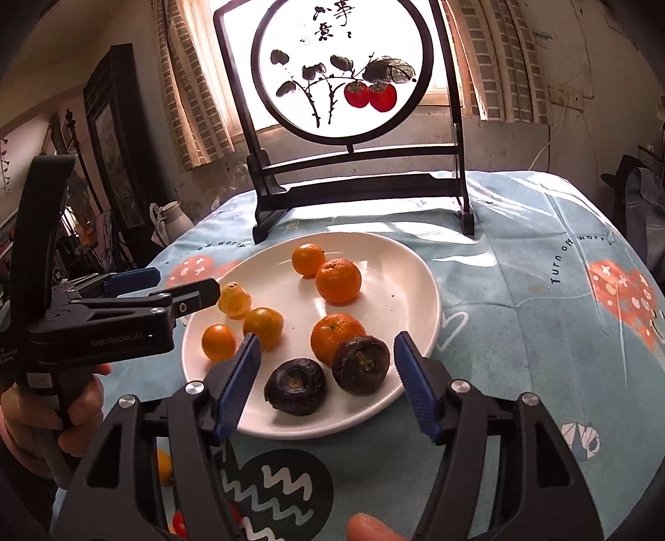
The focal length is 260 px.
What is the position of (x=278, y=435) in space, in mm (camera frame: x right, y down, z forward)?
(-32, 103, 134)

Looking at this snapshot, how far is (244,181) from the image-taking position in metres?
1.048

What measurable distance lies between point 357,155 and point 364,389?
1.096 feet

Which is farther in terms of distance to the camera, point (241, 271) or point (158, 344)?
point (241, 271)

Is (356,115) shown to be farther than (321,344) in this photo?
Yes

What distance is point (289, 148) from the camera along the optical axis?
3.330ft

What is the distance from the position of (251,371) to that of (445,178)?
0.382 meters

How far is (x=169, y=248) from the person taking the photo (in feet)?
1.625

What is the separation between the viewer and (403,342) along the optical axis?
10.9 centimetres

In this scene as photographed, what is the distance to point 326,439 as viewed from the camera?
0.515 ft

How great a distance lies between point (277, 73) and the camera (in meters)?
0.326

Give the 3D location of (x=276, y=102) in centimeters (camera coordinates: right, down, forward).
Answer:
(-9.2, -29.3, 36.6)

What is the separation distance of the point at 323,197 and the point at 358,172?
0.658 metres

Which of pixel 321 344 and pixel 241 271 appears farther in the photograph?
pixel 241 271

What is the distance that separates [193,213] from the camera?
4.592ft

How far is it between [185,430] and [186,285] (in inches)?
3.97

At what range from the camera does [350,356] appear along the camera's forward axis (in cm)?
16.4
